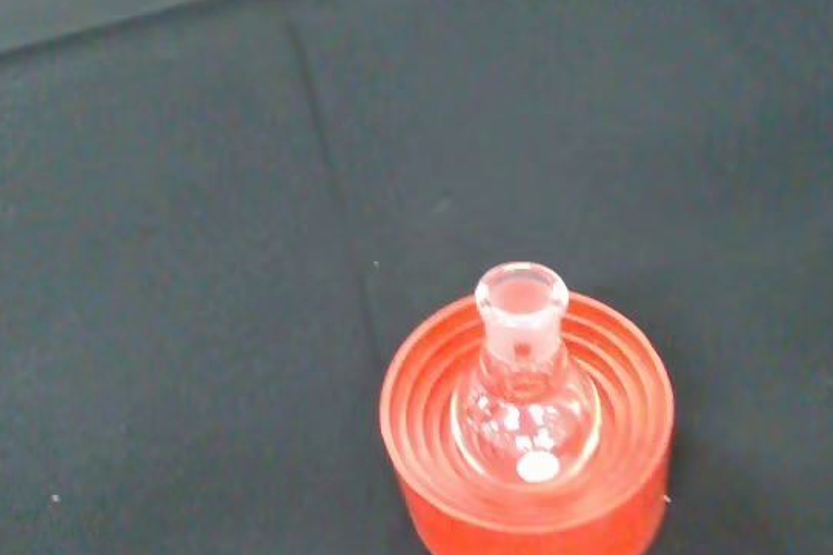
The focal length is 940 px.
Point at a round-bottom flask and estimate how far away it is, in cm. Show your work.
Pixel: (526, 405)
Edge pixels: (525, 263), (525, 483)
Apparent size = 483 − 263 = 220 px
Actual size ≈ 7.0 cm
Depth = focal length × actual size / apparent size = 940 × 7.0 / 220 = 29.9 cm
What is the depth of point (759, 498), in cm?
32.7
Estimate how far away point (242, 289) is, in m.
0.416
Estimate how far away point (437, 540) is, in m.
0.309
